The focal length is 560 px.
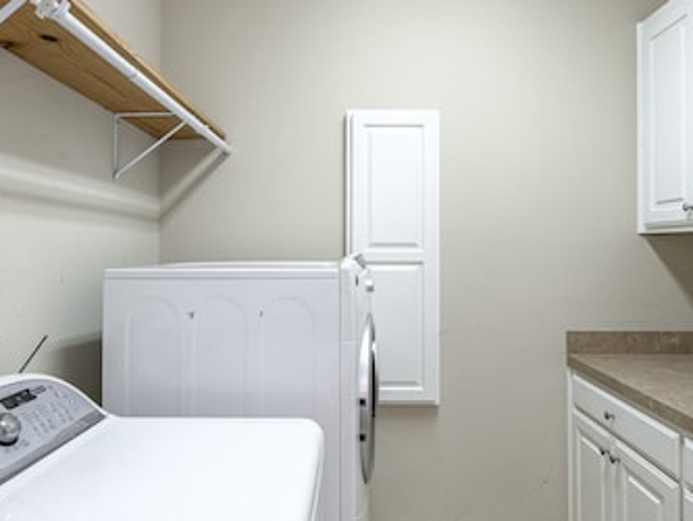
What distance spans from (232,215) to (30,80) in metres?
1.11

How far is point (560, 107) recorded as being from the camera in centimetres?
251

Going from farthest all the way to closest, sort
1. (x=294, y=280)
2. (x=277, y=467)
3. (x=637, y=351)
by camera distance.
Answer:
(x=637, y=351) → (x=294, y=280) → (x=277, y=467)

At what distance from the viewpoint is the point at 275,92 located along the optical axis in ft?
8.32

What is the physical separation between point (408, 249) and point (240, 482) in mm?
1654

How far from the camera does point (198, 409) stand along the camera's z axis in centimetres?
150

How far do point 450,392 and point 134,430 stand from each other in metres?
1.57

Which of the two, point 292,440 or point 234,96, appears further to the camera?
point 234,96

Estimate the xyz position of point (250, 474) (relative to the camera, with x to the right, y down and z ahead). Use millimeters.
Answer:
(-168, 377, 999)

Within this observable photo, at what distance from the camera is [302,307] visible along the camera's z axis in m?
1.50

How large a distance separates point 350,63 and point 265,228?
0.83m

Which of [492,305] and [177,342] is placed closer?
[177,342]

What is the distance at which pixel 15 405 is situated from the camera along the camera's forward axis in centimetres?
113

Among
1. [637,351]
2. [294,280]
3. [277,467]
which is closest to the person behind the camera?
[277,467]

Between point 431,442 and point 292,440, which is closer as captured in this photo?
point 292,440

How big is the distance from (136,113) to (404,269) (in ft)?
4.08

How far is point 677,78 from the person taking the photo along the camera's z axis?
217 centimetres

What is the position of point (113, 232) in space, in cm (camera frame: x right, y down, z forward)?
(-84, -10, 206)

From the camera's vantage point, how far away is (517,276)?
2507 millimetres

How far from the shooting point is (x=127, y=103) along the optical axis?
1.91m

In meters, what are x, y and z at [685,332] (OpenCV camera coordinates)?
(1.51, 0.32, 2.47)

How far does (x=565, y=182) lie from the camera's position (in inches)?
98.6

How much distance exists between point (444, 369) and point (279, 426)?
4.48 ft
